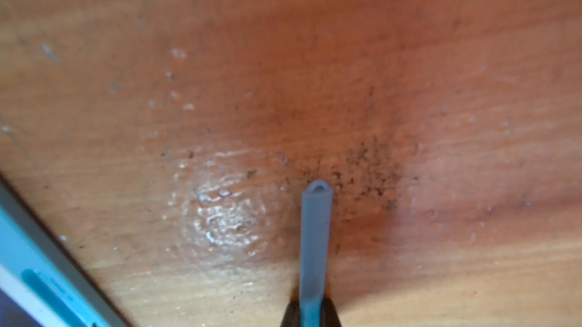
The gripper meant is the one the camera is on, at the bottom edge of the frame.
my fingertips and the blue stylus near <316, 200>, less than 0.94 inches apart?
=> nope
